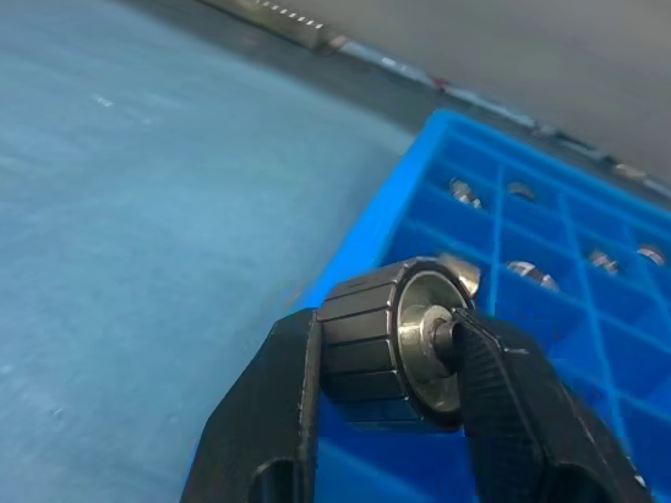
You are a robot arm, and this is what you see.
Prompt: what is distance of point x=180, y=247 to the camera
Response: The distance between the lens and point x=180, y=247 is 19.9 cm.

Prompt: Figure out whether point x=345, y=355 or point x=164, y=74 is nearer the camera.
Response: Of point x=164, y=74 and point x=345, y=355, the shallower in depth is point x=345, y=355.

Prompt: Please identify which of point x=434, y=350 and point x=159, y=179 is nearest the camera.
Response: Between point x=434, y=350 and point x=159, y=179, the lens is nearest to point x=434, y=350.

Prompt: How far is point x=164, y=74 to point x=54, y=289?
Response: As the crow flies, point x=164, y=74 to point x=54, y=289 is 25.5 cm.

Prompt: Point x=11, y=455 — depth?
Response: The estimated depth of point x=11, y=455 from the camera is 11.6 cm.

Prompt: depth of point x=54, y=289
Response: Along the camera's viewing axis, point x=54, y=289 is 15.8 cm out.

